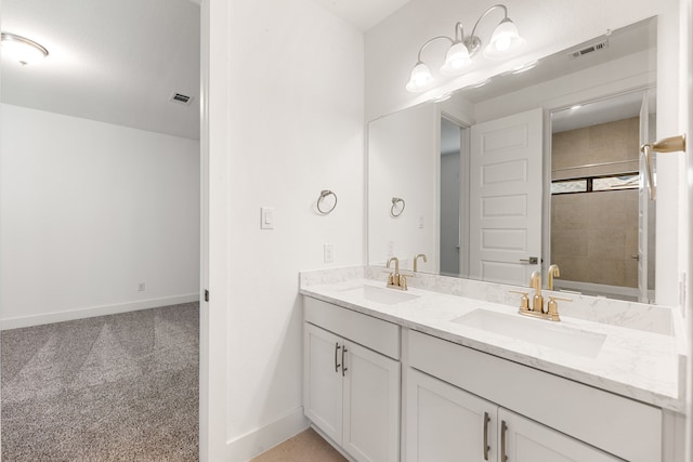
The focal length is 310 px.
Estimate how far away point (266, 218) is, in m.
1.689
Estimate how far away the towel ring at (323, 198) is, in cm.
194.1
